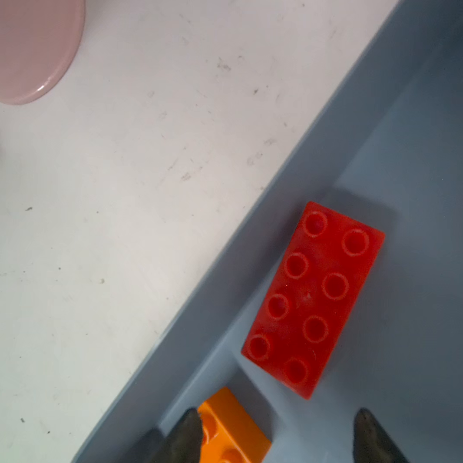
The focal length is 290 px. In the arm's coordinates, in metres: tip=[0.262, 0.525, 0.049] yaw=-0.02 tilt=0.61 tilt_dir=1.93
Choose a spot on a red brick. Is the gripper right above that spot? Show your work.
Red brick: pixel (313, 298)
Spot straight below the gripper: (294, 389)
Offset right in the picture ≈ 0.011 m
Offset up in the picture ≈ 0.038 m
Picture right, in the arm's axes = (cos(yaw), sin(yaw)) = (cos(-0.02), sin(-0.02)) = (1.000, -0.020)
Picture up, in the arm's axes = (-sin(yaw), cos(yaw)) = (0.020, 1.000)
Move = offset right * picture right + offset up * picture up = 0.011 * (1.000, -0.020) + 0.038 * (0.020, 1.000) = (0.012, 0.038) m
Goal = tip + move = (0.262, 0.525) + (0.012, 0.038) = (0.274, 0.563) m
Length of the move = sqrt(0.012^2 + 0.038^2) = 0.040 m
Lined up (within 0.02 m)? 0.040 >= 0.02, so no
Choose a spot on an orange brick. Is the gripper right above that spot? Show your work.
Orange brick: pixel (236, 446)
Spot straight below the gripper: (294, 389)
Offset right in the picture ≈ -0.020 m
Offset up in the picture ≈ -0.016 m
Picture right, in the arm's axes = (cos(yaw), sin(yaw)) = (cos(-0.02), sin(-0.02)) = (1.000, -0.020)
Picture up, in the arm's axes = (-sin(yaw), cos(yaw)) = (0.020, 1.000)
Move = offset right * picture right + offset up * picture up = -0.020 * (1.000, -0.020) + (-0.016) * (0.020, 1.000) = (-0.020, -0.016) m
Goal = tip + move = (0.262, 0.525) + (-0.020, -0.016) = (0.242, 0.509) m
Length of the move = sqrt((-0.020)^2 + (-0.016)^2) = 0.026 m
Lined up (within 0.02 m)? 0.026 >= 0.02, so no
